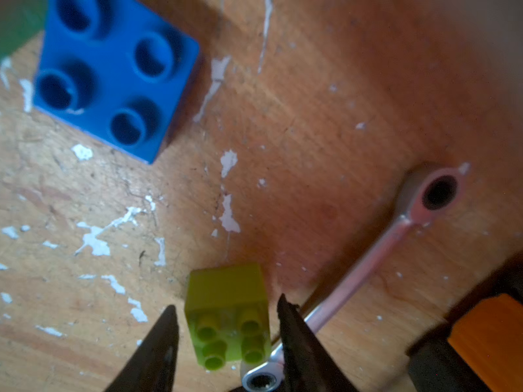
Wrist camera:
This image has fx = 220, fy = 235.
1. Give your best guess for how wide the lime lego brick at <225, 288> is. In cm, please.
3.0 cm wide.
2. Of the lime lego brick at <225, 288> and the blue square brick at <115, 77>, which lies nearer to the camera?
It looks like the blue square brick is nearer.
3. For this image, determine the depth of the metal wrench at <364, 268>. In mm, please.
94 mm or so.
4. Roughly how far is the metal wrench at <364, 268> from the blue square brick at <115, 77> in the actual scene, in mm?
roughly 109 mm
